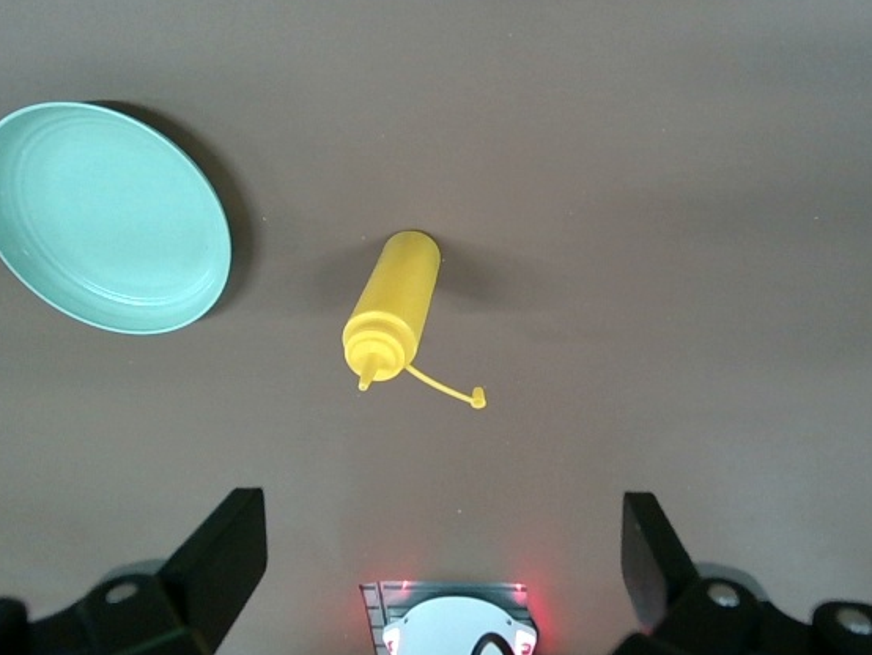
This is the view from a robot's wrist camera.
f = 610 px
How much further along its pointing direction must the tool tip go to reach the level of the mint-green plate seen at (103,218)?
317 millimetres
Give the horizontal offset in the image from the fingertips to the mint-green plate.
286 millimetres to the left
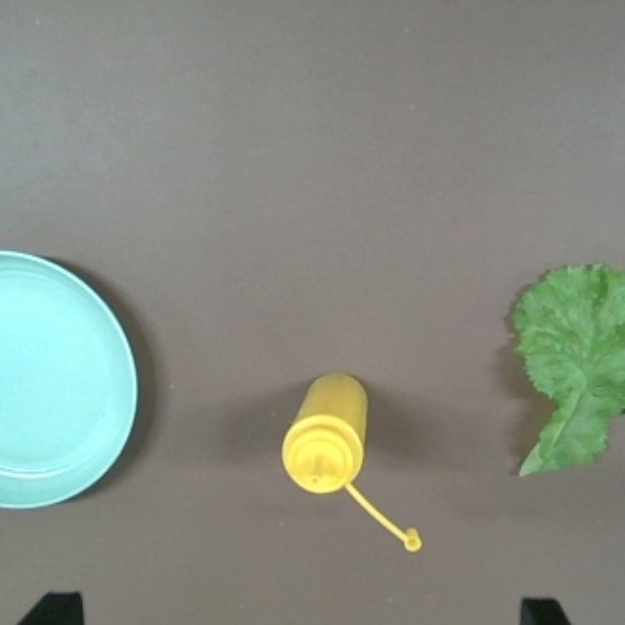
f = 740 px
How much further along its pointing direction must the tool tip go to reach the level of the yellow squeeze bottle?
260 millimetres
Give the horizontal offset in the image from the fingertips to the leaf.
192 millimetres to the right
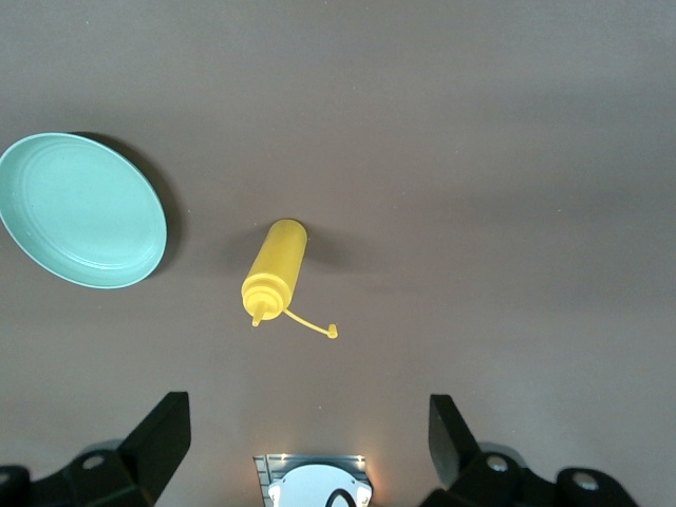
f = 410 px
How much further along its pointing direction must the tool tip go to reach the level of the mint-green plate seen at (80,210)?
320 millimetres
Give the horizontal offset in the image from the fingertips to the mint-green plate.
288 millimetres to the left
